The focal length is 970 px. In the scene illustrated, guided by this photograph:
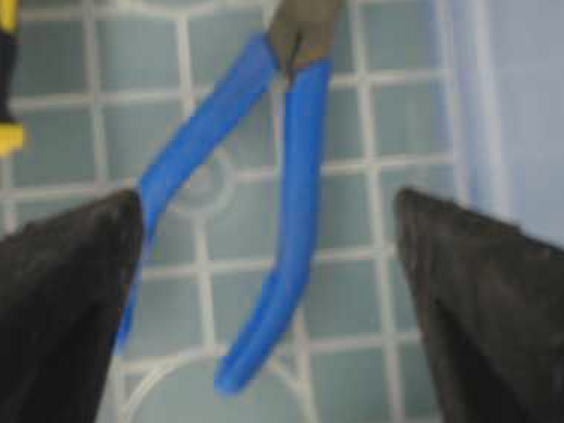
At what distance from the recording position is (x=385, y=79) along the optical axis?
0.960 ft

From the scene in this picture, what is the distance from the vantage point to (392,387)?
0.286 meters

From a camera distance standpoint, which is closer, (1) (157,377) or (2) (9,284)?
(2) (9,284)

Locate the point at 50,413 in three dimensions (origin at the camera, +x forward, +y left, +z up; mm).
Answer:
(122, 29, -25)

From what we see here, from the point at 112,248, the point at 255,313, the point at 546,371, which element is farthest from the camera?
the point at 255,313

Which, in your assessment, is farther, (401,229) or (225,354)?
(225,354)

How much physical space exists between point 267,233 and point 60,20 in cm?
8.7

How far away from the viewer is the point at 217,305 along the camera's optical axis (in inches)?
11.10

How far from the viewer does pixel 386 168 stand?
29.1cm

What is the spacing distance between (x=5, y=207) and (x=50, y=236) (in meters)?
0.165

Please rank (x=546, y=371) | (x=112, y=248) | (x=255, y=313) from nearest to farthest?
(x=546, y=371) < (x=112, y=248) < (x=255, y=313)

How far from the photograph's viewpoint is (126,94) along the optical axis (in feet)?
0.931

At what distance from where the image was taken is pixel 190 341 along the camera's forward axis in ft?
0.923

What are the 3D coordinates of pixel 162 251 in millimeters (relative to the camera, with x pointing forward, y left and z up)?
(282, 35, -12)

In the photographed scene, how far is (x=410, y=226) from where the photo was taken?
0.142m

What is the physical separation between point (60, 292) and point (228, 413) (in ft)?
0.590

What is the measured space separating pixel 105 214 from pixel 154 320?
0.497 feet

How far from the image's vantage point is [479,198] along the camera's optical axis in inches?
11.40

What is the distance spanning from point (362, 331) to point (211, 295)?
0.046 meters

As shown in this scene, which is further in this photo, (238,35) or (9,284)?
(238,35)

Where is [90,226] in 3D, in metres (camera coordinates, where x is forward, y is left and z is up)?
(0.127, 0.025, -0.002)

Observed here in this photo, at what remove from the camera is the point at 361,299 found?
0.942 ft

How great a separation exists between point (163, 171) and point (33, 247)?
14.6 centimetres
